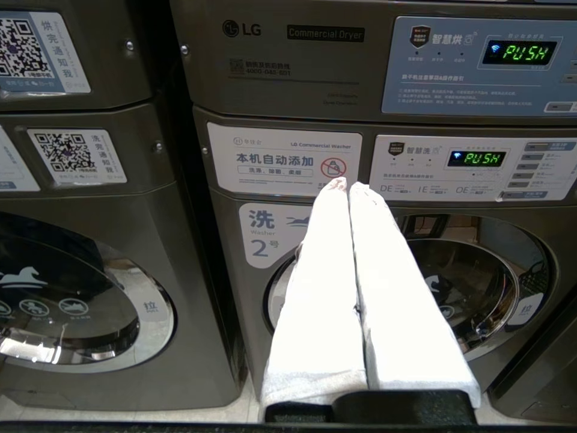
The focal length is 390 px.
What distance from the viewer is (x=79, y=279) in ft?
2.461

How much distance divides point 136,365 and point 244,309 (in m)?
0.380

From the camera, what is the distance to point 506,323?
78.1cm

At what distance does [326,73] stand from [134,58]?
220 mm

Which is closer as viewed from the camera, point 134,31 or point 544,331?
point 134,31

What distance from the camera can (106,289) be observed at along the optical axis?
0.764 m

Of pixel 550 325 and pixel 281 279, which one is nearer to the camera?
pixel 281 279

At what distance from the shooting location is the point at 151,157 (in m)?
0.553

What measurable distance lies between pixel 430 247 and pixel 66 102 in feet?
1.816

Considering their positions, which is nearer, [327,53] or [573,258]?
[327,53]

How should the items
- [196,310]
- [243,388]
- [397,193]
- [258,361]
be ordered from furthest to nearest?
[243,388] > [258,361] > [196,310] > [397,193]

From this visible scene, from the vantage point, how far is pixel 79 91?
1.530 feet

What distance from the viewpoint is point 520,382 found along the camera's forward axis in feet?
3.343

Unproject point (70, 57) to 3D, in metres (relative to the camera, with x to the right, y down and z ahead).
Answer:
(-0.233, -0.171, 0.439)

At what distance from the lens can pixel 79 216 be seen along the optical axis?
0.611 meters

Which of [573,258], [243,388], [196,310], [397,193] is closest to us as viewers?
[397,193]

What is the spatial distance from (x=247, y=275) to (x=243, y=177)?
226 millimetres

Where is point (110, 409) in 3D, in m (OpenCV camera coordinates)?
(-0.527, 0.576, 1.201)

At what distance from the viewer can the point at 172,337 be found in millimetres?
890

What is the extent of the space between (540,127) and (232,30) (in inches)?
14.60

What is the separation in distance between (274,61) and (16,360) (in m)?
0.931

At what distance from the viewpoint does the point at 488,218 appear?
1.858ft

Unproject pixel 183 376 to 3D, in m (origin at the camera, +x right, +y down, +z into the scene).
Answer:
(-0.270, 0.413, 1.034)
